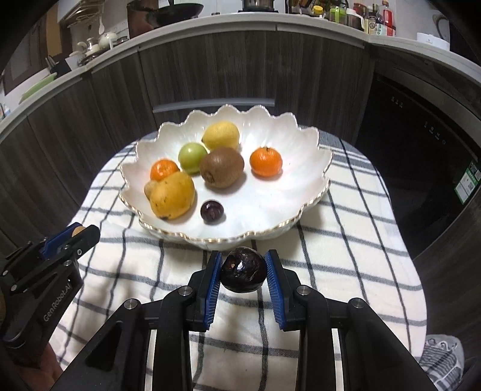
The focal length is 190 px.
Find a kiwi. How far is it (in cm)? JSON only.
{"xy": [222, 167], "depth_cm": 22.9}
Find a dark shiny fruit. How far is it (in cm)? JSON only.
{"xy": [244, 270], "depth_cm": 10.5}
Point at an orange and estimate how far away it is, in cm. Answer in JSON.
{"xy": [164, 169], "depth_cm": 23.8}
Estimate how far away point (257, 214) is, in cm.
22.9
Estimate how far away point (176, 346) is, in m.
0.05
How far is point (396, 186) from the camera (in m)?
0.44
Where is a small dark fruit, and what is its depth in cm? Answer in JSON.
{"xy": [212, 211], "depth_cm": 21.2}
